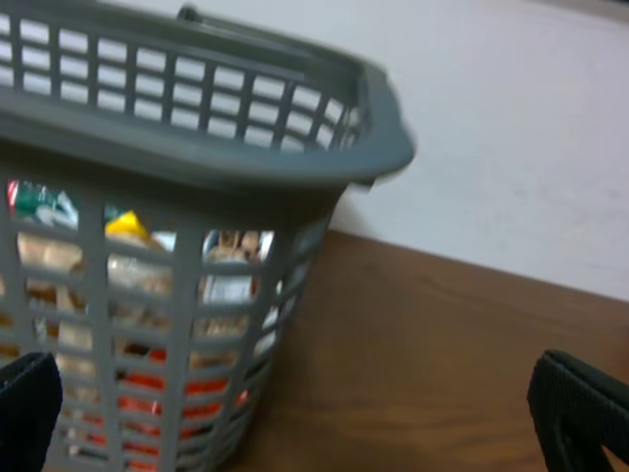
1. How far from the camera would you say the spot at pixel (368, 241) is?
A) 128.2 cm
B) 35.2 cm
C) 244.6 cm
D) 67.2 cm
D
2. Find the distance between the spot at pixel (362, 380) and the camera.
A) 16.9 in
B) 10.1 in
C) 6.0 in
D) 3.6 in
A
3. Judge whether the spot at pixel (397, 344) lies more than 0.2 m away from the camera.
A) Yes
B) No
A
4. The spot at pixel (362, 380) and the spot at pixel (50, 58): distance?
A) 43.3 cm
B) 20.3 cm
A
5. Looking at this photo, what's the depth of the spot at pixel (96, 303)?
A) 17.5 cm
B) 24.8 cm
A
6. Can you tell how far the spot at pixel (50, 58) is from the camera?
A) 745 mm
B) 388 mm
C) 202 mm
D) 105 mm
B
